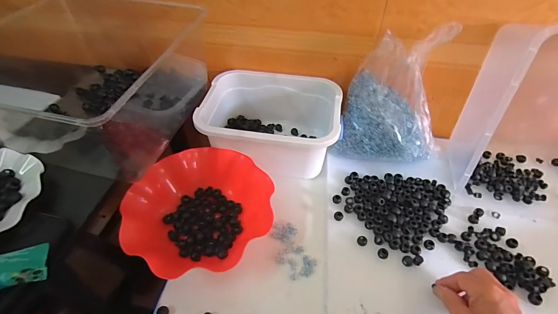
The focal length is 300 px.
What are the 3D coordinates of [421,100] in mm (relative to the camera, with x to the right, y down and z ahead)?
(263, -105, 553)

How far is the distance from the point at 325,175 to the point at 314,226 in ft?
0.364

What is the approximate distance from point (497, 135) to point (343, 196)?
34.8 cm

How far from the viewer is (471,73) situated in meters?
0.549

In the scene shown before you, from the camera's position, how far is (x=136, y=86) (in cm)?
35.5

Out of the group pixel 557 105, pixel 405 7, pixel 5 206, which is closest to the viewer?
pixel 5 206

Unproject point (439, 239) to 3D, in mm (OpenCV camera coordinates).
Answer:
(254, 131, 472)

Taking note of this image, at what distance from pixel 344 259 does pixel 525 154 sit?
0.447 meters

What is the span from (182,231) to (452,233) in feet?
1.431

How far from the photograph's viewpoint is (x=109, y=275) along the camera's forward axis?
56.0 cm

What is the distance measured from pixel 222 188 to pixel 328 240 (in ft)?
0.677

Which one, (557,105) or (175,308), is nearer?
(175,308)

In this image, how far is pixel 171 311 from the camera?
0.413 m

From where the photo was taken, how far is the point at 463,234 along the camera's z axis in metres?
0.480

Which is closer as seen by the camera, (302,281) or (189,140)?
(302,281)

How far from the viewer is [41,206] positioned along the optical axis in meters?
0.400

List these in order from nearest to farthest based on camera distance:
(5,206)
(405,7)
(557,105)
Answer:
(5,206) < (405,7) < (557,105)

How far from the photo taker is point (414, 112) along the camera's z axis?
550 millimetres

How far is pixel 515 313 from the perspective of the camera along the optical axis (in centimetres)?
32.6

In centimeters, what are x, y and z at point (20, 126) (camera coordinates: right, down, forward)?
(-43.2, -5.1, 49.9)

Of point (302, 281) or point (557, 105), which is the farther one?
point (557, 105)

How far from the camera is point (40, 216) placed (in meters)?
0.396

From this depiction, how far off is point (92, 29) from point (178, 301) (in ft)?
1.871
